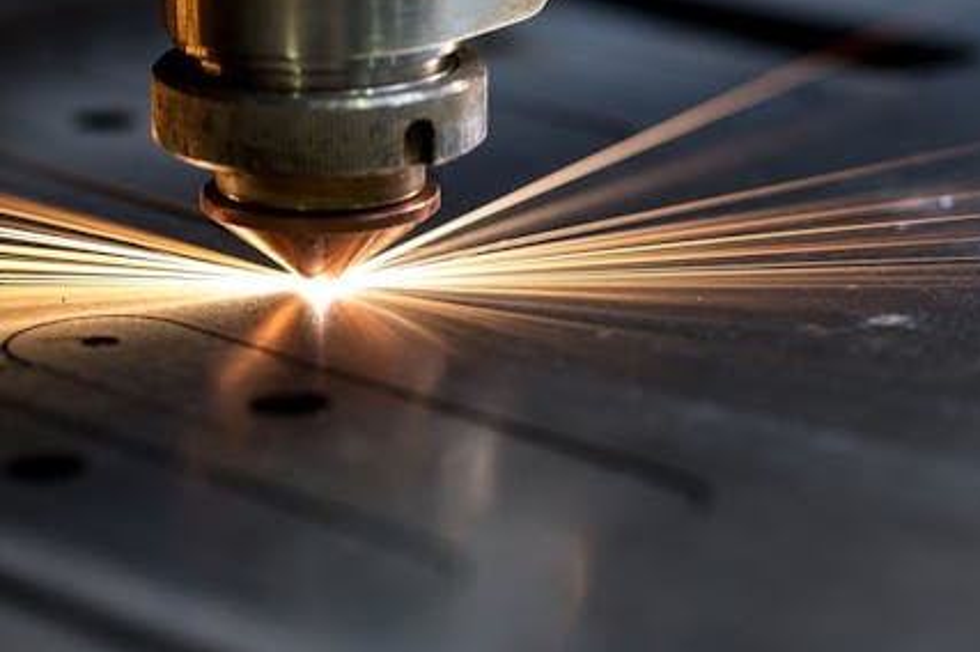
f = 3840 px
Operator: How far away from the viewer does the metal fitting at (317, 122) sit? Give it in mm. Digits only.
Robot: 665
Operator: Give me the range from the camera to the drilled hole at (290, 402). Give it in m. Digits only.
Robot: 0.673
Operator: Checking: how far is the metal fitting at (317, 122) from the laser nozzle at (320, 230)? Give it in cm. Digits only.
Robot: 2.7
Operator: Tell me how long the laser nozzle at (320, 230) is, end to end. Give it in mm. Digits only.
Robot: 40
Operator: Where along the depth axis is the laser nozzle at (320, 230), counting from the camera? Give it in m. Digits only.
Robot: 0.685
